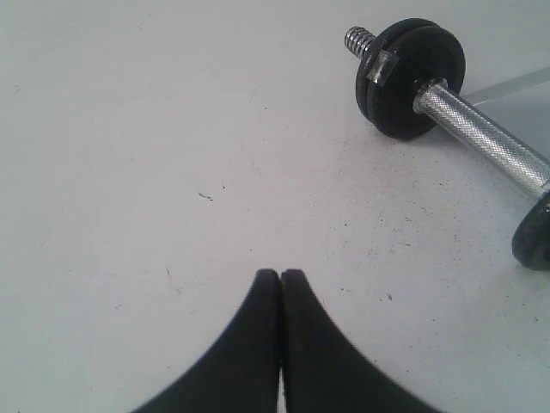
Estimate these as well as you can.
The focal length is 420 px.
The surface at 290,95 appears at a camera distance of 0.418 m.
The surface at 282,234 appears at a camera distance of 0.289 m.
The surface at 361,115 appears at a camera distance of 0.395 m.
